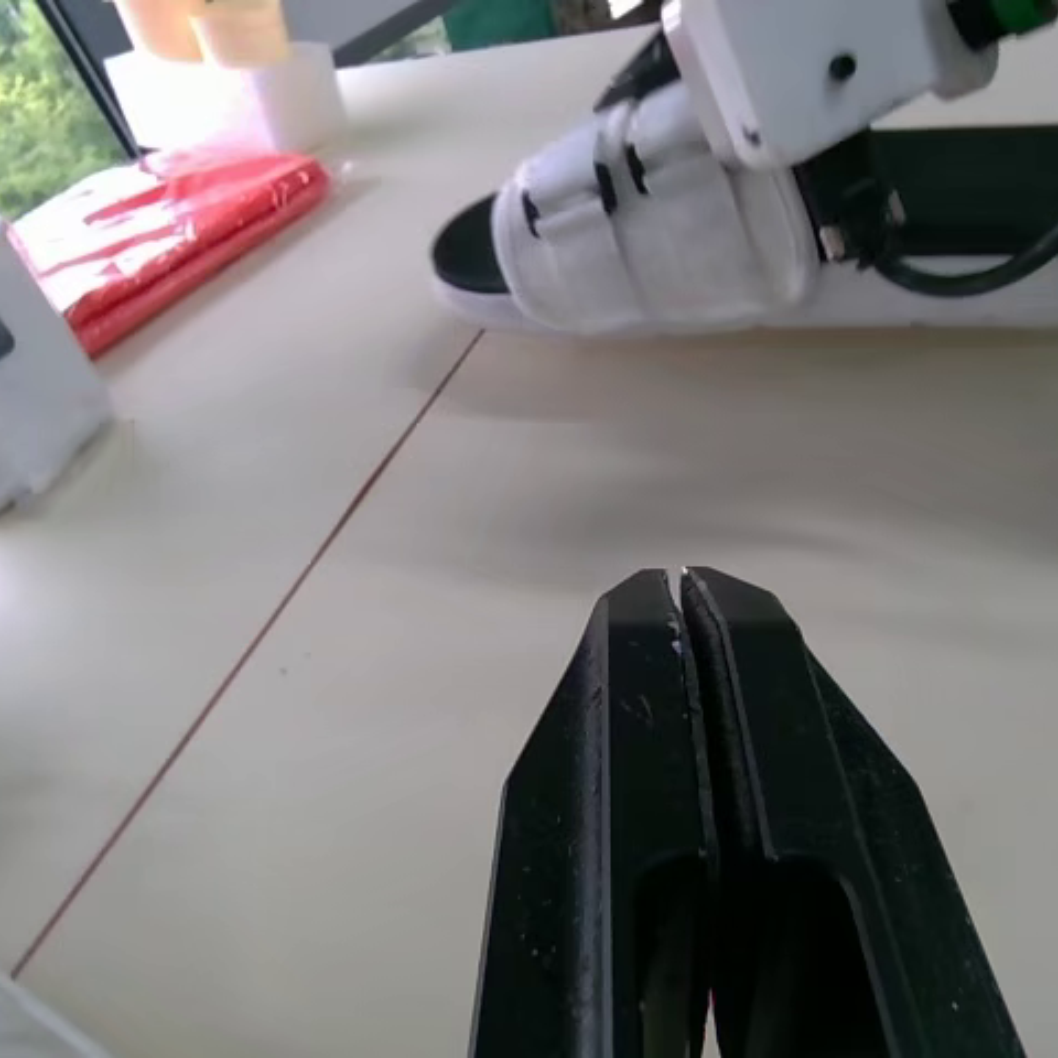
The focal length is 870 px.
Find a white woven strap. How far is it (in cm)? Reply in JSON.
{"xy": [624, 230], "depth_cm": 25.5}
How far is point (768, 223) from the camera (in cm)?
23.9
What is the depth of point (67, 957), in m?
0.20
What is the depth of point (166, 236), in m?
0.46
